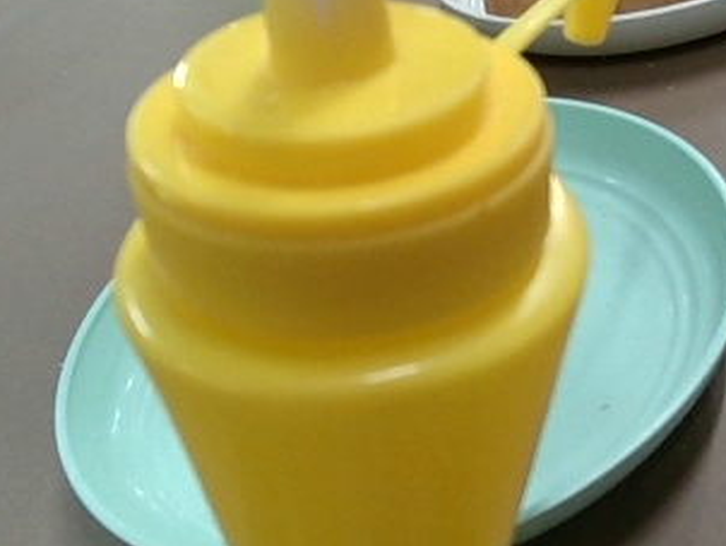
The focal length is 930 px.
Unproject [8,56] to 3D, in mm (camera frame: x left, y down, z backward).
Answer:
(220, -135, -620)

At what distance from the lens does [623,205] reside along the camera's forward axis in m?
0.288

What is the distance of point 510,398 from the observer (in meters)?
0.070

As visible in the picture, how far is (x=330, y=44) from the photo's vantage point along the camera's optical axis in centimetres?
6.7

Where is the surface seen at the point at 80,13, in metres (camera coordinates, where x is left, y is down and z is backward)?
(0.185, -0.171, -0.651)

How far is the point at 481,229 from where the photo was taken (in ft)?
0.212

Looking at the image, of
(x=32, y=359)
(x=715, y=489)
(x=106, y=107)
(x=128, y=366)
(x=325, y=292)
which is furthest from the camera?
(x=106, y=107)

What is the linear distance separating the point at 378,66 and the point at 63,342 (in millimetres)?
299

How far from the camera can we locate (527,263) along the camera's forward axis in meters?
0.068

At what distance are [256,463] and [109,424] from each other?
208 mm

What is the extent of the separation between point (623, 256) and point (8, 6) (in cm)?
57.6

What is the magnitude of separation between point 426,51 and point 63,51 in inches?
22.51

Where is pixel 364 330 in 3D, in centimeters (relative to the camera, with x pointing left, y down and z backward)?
(0.0, 0.4, -6.6)

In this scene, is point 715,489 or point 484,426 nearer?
point 484,426

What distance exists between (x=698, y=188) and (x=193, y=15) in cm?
39.5

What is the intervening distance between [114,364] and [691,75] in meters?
0.239

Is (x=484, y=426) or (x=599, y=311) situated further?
(x=599, y=311)

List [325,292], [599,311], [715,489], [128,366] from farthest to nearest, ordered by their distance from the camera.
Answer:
[128,366] > [599,311] > [715,489] > [325,292]

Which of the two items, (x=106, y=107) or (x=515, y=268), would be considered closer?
(x=515, y=268)

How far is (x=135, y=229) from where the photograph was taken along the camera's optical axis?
7.6 centimetres

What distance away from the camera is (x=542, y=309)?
0.069 meters

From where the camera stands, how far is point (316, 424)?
0.221 ft

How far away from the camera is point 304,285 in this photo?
0.211 feet
